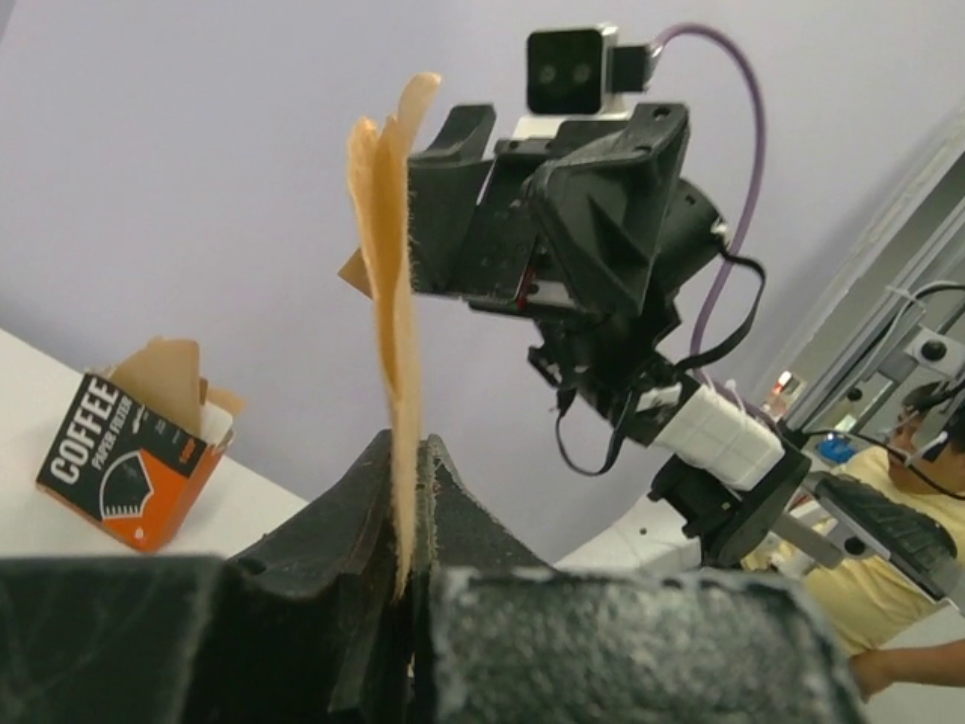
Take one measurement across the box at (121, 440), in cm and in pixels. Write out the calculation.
Real span ≈ 14.3 cm
Endpoints: (67, 414), (204, 482)
Span in pixels = √((204 - 67)² + (482 - 414)²) = 153 px
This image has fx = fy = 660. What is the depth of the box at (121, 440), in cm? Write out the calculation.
Depth = focal length × real span / span in pixels = 660 × 14.3 / 153 = 61.7 cm
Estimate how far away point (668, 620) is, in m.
0.032
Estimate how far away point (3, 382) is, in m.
0.733
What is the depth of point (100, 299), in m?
0.839
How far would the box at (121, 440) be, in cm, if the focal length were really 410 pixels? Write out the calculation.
Depth = focal length × real span / span in pixels = 410 × 14.3 / 153 = 38.3 cm
